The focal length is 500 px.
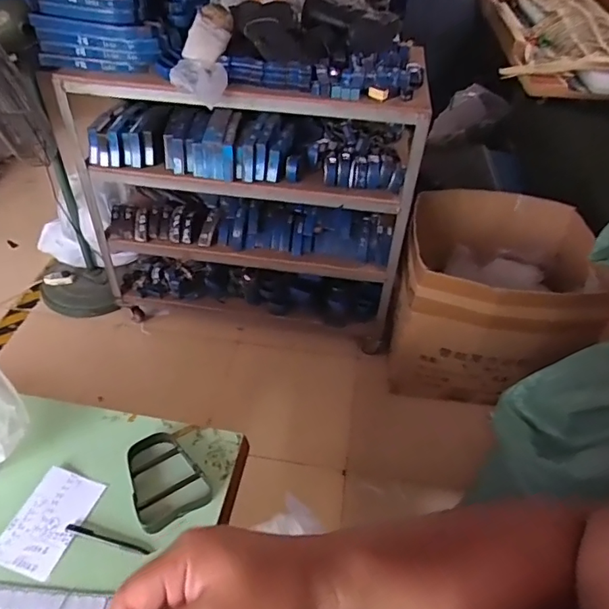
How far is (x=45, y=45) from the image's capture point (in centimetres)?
137.2

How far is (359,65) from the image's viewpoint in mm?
1354

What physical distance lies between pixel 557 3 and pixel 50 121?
1.72m

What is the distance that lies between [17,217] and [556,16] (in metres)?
2.47

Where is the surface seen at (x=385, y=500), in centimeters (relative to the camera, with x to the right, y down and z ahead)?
(24.8, 59.9, 151.6)

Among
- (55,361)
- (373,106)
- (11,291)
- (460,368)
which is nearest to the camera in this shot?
(373,106)

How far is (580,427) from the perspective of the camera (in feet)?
3.73

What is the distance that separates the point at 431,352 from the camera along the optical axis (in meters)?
1.67

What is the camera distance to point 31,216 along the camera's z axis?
8.177 feet

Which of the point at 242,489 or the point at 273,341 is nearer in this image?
the point at 242,489

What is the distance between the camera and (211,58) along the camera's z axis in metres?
1.33

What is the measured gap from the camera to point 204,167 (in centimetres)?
152.1

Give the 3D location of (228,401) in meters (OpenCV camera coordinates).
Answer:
(-0.294, 0.376, 1.919)

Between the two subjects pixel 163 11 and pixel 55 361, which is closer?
pixel 163 11

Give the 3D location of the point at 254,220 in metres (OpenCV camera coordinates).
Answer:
(-0.178, -0.297, 1.757)

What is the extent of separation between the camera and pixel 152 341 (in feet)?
6.49

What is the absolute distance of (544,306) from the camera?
4.669ft

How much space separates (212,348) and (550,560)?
5.746ft

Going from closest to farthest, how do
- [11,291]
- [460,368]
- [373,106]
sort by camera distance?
[373,106]
[460,368]
[11,291]

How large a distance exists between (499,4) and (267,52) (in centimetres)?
86.4

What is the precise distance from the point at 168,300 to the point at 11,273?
0.96 metres

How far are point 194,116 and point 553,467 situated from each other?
146.1 centimetres

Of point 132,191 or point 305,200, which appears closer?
point 305,200
